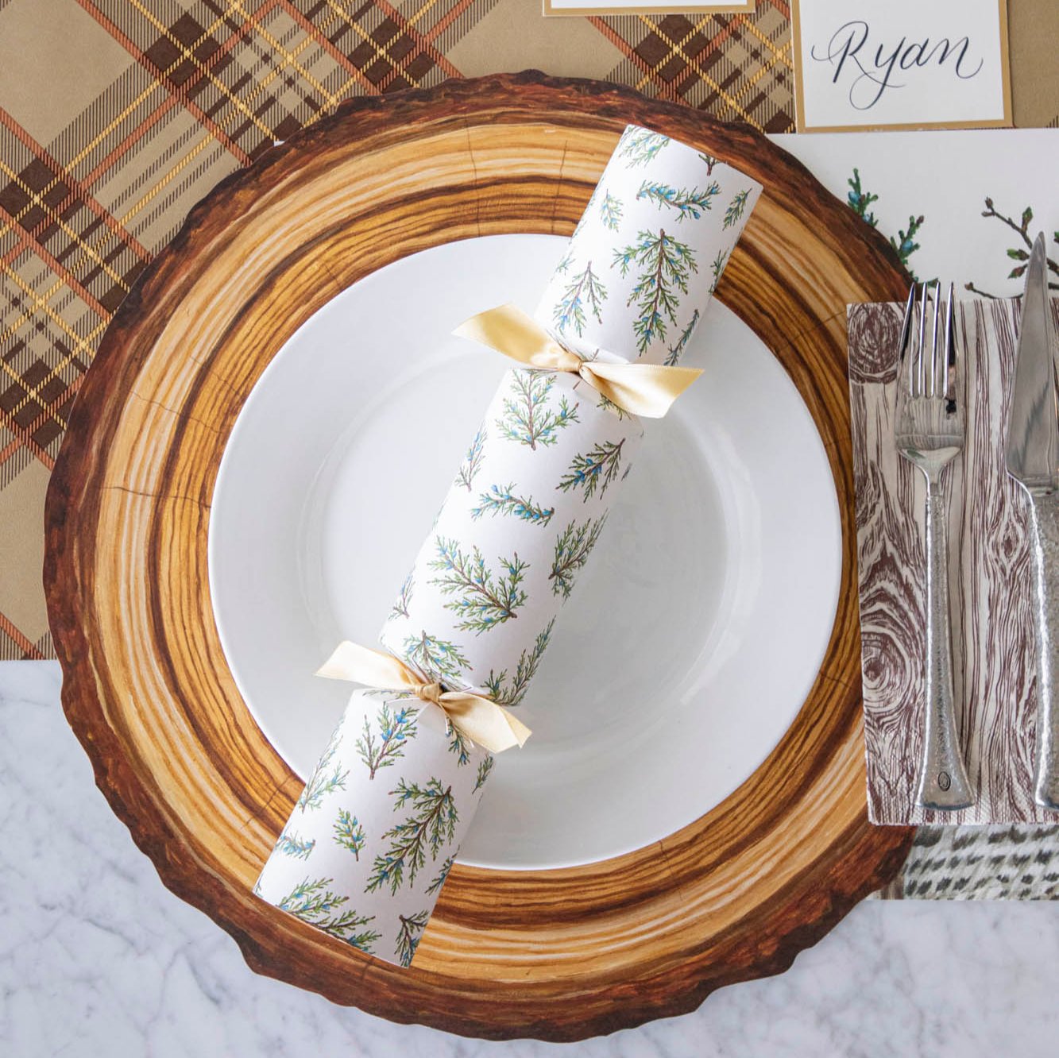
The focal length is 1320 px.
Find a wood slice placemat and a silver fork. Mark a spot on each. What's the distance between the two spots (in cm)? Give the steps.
Wood slice placemat: at (185, 673), depth ~ 52.5 cm
Silver fork: at (931, 456), depth ~ 51.9 cm
Difference in the image plane ~ 30.8 cm
Depth difference = 52.5 - 51.9 = 0.6 cm
Total distance = sqrt(difference in the image plane**2 + depth difference**2) = sqrt(30.8**2 + 0.6**2) = 30.8 cm
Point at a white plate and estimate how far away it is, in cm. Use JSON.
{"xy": [632, 616], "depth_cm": 52.0}
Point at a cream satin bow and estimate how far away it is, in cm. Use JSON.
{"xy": [601, 377], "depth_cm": 46.2}
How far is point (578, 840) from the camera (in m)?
0.500
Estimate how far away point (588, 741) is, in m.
0.518
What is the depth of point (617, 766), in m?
0.510
